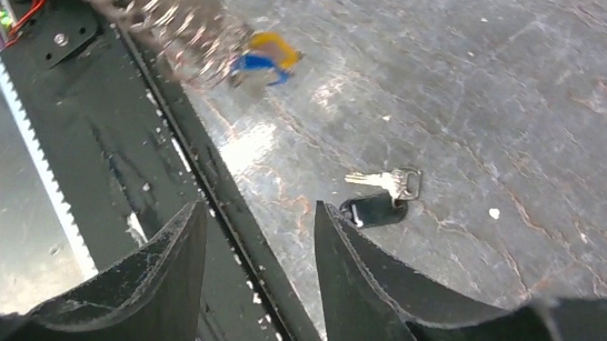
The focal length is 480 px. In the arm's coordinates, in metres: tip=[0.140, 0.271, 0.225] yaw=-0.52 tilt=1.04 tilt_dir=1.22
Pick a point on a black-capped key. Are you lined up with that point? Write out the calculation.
Black-capped key: pixel (370, 211)
Where the gripper would land, going straight down: (342, 217)
Offset right in the picture ≈ 0.020 m
Offset up in the picture ≈ 0.005 m
Picture right, in the arm's axes = (cos(yaw), sin(yaw)) = (cos(-0.52), sin(-0.52)) = (0.868, -0.497)
Picture up, in the arm's axes = (-sin(yaw), cos(yaw)) = (0.497, 0.868)
Move = offset right × picture right + offset up × picture up = 0.020 × (0.868, -0.497) + 0.005 × (0.497, 0.868) = (0.020, -0.006) m
Target = tip + move = (0.140, 0.271) + (0.020, -0.006) = (0.160, 0.265) m
Distance to move = √(0.020² + (-0.006)²) = 0.021 m
Lined up (within 0.02 m)? 0.021 ≥ 0.02, so no
